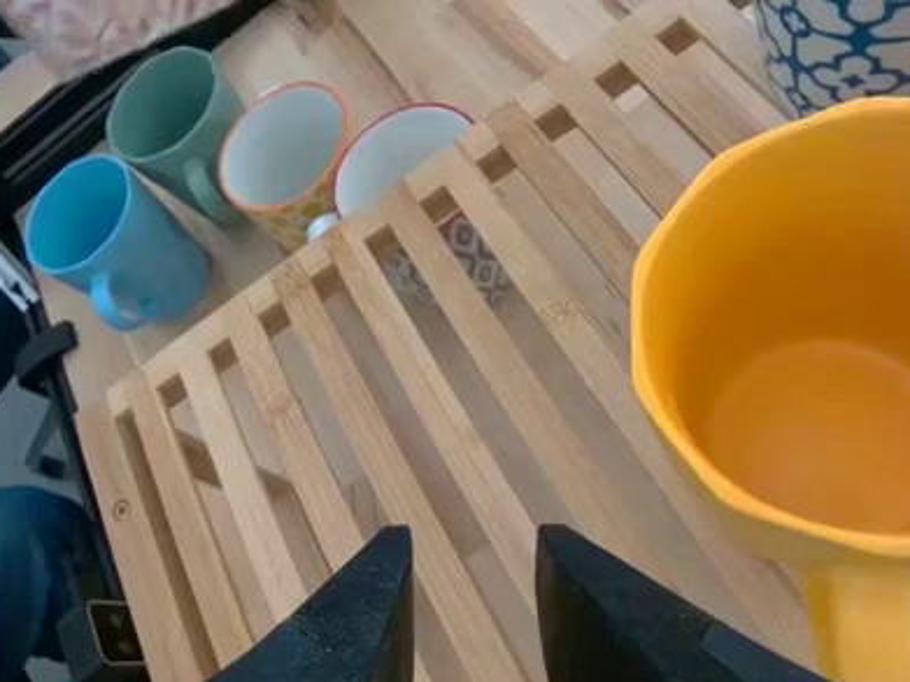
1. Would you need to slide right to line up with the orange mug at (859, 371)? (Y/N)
Y
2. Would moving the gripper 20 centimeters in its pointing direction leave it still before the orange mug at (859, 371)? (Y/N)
N
